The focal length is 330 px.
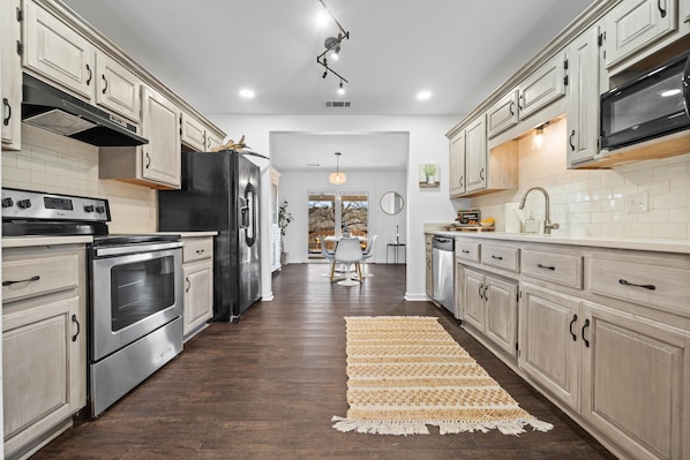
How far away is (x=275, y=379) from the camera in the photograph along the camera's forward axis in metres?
2.03

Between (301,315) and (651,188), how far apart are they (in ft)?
9.68

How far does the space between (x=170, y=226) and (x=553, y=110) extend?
3452 mm

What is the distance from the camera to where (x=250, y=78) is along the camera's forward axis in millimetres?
3241

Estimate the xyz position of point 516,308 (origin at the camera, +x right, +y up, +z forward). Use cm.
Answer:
(110, -50, 208)

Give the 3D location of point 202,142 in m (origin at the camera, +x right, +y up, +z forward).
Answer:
(-1.54, 0.95, 3.53)

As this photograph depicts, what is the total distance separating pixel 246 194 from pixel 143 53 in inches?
59.2

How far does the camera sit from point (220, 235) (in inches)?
129

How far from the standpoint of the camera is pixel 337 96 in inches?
144

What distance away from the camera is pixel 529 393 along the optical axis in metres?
1.85

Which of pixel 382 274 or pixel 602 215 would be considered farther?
pixel 382 274

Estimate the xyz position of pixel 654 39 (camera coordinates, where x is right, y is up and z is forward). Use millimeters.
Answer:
(1447, 889, 1499)

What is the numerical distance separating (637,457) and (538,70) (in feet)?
7.70

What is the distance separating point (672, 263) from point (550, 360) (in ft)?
2.72

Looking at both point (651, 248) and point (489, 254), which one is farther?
point (489, 254)

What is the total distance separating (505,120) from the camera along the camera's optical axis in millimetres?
2862

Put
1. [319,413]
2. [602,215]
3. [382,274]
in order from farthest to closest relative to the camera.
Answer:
[382,274], [602,215], [319,413]

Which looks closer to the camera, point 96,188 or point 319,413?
point 319,413

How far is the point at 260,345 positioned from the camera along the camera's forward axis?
260 centimetres

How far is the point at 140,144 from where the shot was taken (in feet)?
8.03

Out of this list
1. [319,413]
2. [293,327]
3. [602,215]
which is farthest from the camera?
[293,327]

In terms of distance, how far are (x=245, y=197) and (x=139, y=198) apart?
0.96m

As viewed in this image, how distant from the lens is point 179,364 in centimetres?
226
